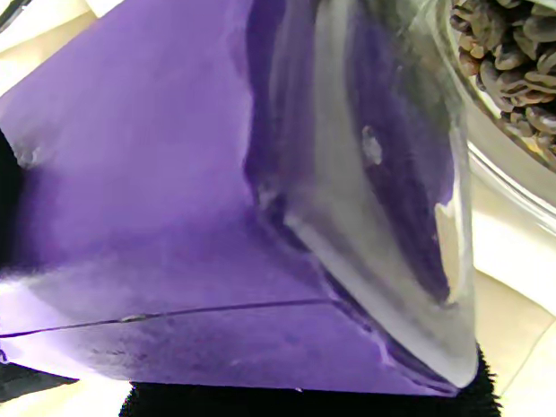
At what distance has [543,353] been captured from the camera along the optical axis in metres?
0.413

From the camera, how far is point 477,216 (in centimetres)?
49.0

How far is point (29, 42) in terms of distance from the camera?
927mm

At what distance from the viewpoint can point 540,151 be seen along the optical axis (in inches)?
6.58

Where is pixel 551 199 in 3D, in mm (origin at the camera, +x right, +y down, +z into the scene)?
(76, -1, 166)

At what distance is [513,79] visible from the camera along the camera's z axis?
5.89 inches

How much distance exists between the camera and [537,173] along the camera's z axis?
16.9 centimetres

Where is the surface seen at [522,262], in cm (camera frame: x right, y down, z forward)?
(18.8, 4.5, 45.0)

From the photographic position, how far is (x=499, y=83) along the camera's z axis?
0.155m

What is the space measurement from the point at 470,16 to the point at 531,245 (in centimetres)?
35.8

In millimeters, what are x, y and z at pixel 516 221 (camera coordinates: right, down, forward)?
(192, 13, 474)

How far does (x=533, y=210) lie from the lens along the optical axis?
16.9cm

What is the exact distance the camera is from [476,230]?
496mm
